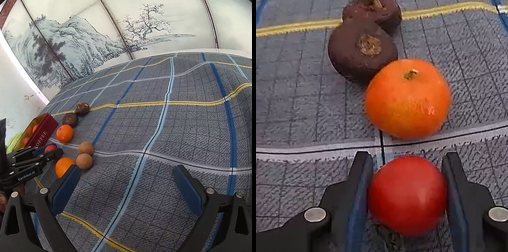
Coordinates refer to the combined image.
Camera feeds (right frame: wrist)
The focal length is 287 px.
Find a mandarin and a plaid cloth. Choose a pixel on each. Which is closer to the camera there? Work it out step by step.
Mandarin: at (407, 98), depth ≈ 12.4 cm
Plaid cloth: at (502, 50), depth ≈ 18.7 cm
Depths: 12.4 < 18.7
Answer: mandarin
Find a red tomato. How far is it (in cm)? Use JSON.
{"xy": [407, 195], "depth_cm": 9.4}
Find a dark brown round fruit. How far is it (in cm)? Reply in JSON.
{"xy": [362, 55], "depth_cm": 15.3}
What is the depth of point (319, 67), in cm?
17.9
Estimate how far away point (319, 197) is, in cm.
12.3
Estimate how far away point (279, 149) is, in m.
0.139
